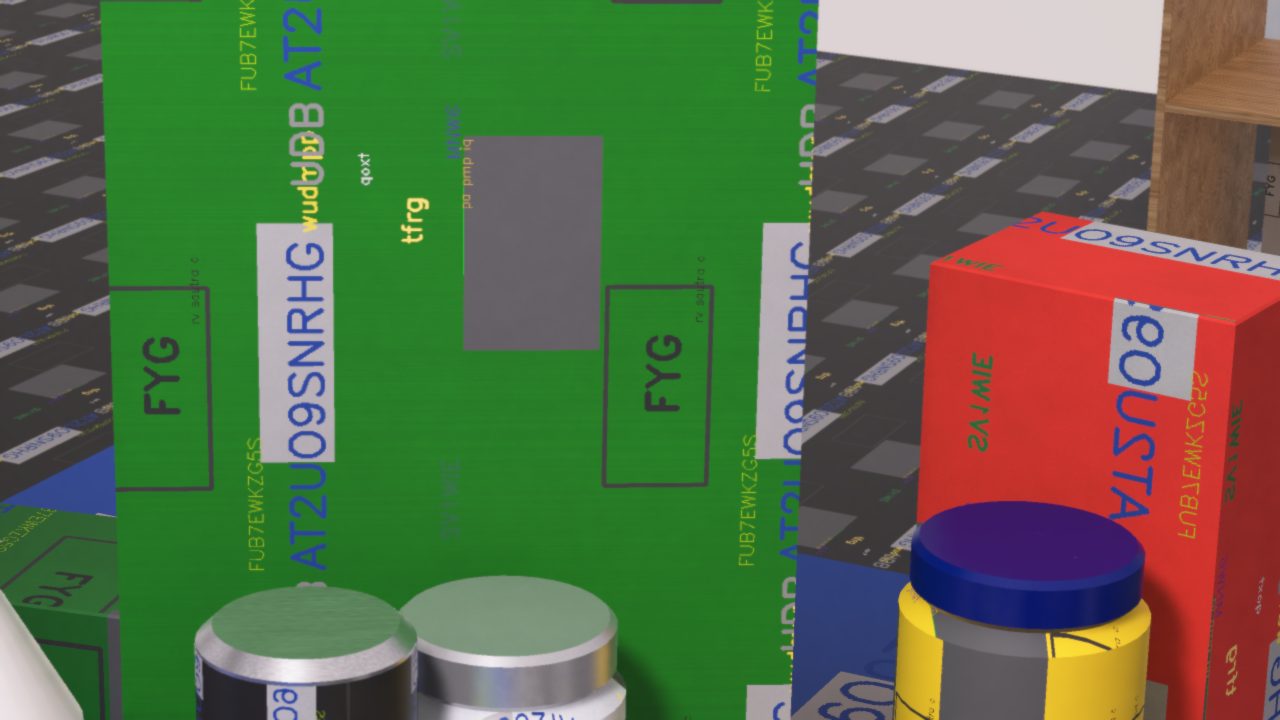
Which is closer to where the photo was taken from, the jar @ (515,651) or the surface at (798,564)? the jar @ (515,651)
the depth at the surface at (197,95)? 0.810 metres
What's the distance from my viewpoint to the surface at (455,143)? 0.820 metres
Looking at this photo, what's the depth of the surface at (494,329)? 0.836 metres
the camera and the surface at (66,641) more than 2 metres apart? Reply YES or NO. NO
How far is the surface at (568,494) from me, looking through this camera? 0.852 metres
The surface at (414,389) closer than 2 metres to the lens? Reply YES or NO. YES
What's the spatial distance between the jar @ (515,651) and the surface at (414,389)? 0.084 metres
